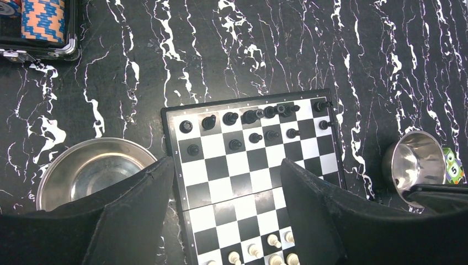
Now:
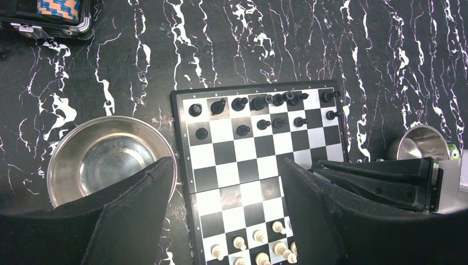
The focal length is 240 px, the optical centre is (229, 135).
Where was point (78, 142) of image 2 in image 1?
[68, 163]
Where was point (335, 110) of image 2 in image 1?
[328, 120]
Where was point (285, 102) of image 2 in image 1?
[276, 115]
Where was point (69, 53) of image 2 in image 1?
[56, 74]
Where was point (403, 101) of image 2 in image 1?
[397, 106]
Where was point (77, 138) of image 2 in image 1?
[68, 160]
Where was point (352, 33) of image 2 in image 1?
[343, 40]
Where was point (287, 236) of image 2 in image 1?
[282, 249]
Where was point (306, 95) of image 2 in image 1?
[298, 107]
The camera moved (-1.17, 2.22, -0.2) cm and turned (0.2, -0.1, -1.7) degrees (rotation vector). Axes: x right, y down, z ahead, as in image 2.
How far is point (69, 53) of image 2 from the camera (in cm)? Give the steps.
In image 1: (56, 74)
Lens distortion: small
Corrected for the turn = (56, 74) rotated by (-0.2, 0.1, 1.7) degrees = (59, 70)
Disparity in y = 70 − 53 = 17 px
Pixels from centre = 70 − 135 = -65 px
Depth = (focal length × move down − pixels from centre × move ahead) / disparity = (240 × 2.22 − (-65) × (-0.2)) / 17 = (532.8 − 13) / 17 = 519.8 / 17 = 30.6 cm
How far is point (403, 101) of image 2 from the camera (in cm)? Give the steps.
In image 1: (397, 106)
Lens distortion: small
Corrected for the turn = (397, 106) rotated by (-0.2, 0.1, 1.7) degrees = (398, 112)
Disparity in y = 112 − 101 = 11 px
Pixels from centre = 112 − 135 = -23 px
Depth = (focal length × move down − pixels from centre × move ahead) / disparity = (240 × 2.22 − (-23) × (-0.2)) / 11 = (532.8 − 4.6) / 11 = 528.2 / 11 = 48.0 cm
